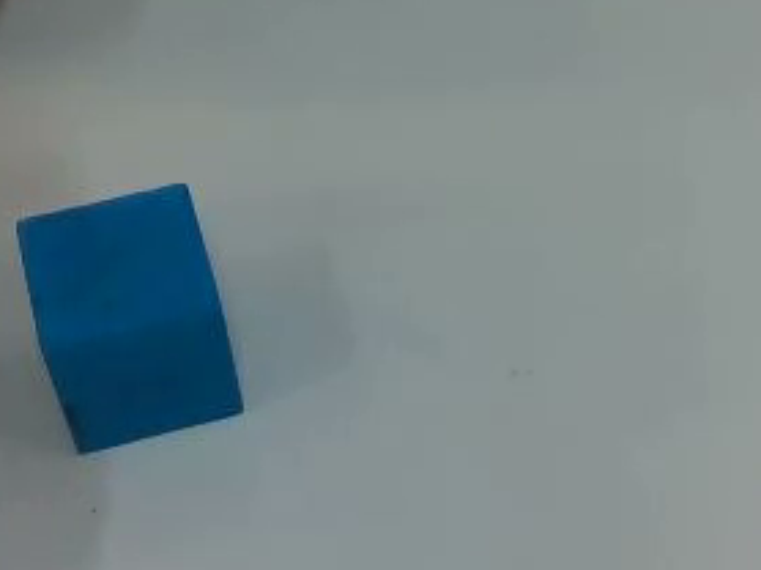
Is the blue cube @ (121, 283) narrow enough for a 0.06m grip?
a) No b) Yes
Answer: b
pick left or right: which way must the blue cube @ (121, 283) move to be horizontally centred in the image?
a) left b) right
Answer: b
